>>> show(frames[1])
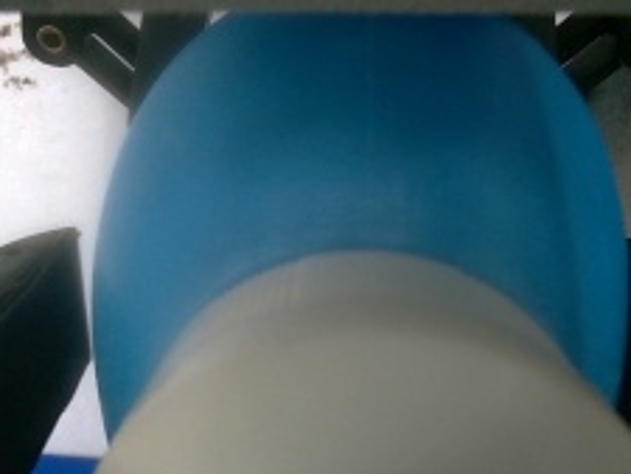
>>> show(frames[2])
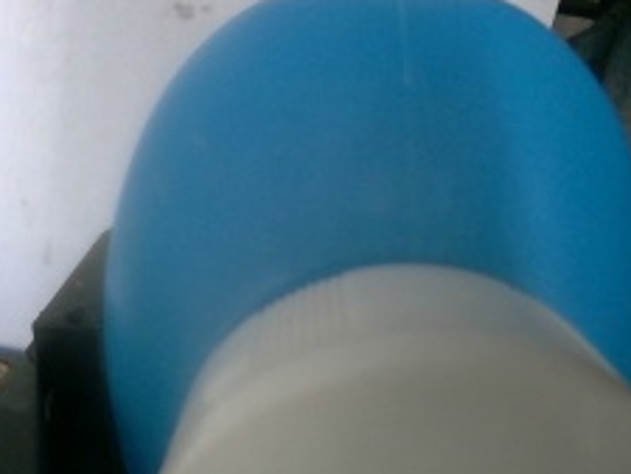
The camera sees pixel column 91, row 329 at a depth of nine centimetres.
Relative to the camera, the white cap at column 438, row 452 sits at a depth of five centimetres.
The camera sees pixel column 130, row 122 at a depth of twenty-nine centimetres.
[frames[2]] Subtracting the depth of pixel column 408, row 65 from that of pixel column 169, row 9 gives nineteen centimetres.
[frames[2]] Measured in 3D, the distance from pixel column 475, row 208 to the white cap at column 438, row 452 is four centimetres.
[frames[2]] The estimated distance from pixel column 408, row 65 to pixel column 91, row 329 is six centimetres.
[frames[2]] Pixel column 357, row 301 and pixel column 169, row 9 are twenty-four centimetres apart.
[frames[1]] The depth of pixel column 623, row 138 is thirty-seven centimetres.
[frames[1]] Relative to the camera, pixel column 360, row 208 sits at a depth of seven centimetres.
